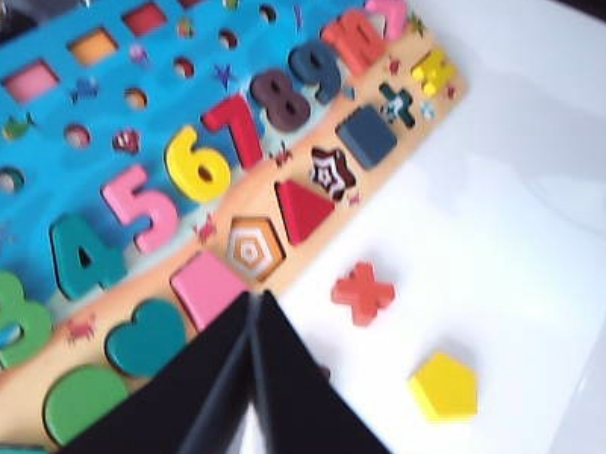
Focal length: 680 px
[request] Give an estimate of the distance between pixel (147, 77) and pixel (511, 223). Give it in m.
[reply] 0.244 meters
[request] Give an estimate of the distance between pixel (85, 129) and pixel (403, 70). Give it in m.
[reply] 0.227 meters
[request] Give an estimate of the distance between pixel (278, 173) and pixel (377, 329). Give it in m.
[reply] 0.102 meters
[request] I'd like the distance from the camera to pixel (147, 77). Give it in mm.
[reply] 354 millimeters
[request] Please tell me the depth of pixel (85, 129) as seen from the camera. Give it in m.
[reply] 0.328 meters
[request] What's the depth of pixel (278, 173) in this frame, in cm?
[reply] 38.1 centimeters
